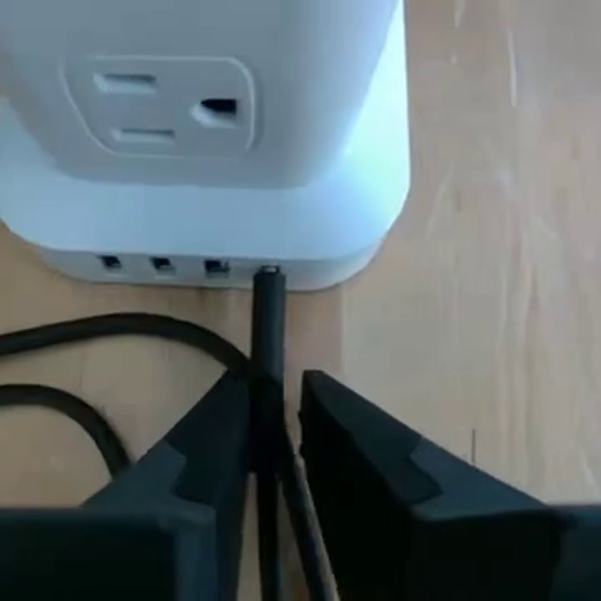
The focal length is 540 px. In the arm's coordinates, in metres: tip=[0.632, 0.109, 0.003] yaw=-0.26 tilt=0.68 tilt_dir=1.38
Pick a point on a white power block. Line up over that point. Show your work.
White power block: at (199, 161)
Going straight down, the gripper lands at: (279, 393)
Offset right in the picture ≈ -0.013 m
Offset up in the picture ≈ 0.035 m
Picture right, in the arm's axes = (cos(yaw), sin(yaw)) = (cos(-0.26), sin(-0.26)) = (0.966, -0.257)
Picture up, in the arm's axes = (-sin(yaw), cos(yaw)) = (0.257, 0.966)
Move = offset right × picture right + offset up × picture up = -0.013 × (0.966, -0.257) + 0.035 × (0.257, 0.966) = (-0.004, 0.037) m
Goal = tip + move = (0.632, 0.109) + (-0.004, 0.037) = (0.628, 0.146) m
Distance to move = √((-0.004)² + 0.037²) = 0.037 m
Lined up to begin with (within 0.02 m)? 0.037 ≥ 0.02, so no
